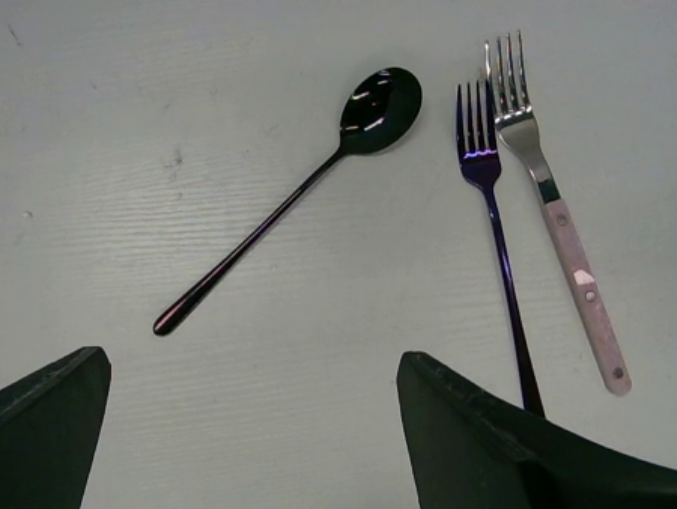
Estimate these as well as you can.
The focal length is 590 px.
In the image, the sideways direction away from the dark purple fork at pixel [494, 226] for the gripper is left.
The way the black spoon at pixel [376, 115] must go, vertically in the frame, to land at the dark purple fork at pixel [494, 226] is down.
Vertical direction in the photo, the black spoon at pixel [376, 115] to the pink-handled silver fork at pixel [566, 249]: down.
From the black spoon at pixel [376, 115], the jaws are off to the left as seen in the photo.
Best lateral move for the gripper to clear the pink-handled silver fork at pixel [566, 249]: left.
